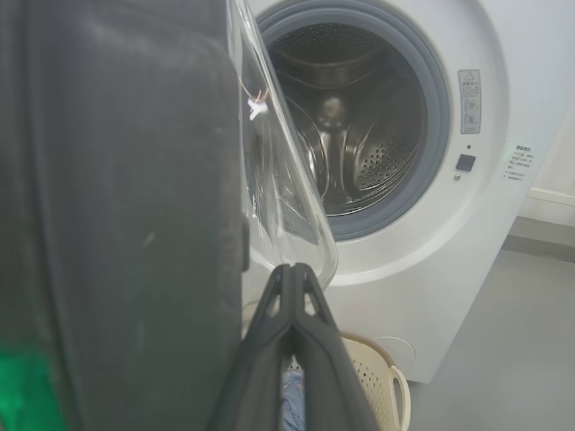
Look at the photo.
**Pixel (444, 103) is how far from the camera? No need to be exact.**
Pixel (444, 103) sits about 17 in away.

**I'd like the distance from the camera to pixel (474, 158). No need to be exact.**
Pixel (474, 158) sits about 18 in away.

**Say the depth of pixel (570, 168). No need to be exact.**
About 51 in from the camera.

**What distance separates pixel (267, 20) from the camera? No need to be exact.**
About 17 in from the camera.

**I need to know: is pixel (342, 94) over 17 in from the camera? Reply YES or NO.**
YES

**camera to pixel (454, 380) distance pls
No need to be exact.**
It's roughly 26 in from the lens.

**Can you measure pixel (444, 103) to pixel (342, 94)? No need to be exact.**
About 14 in.

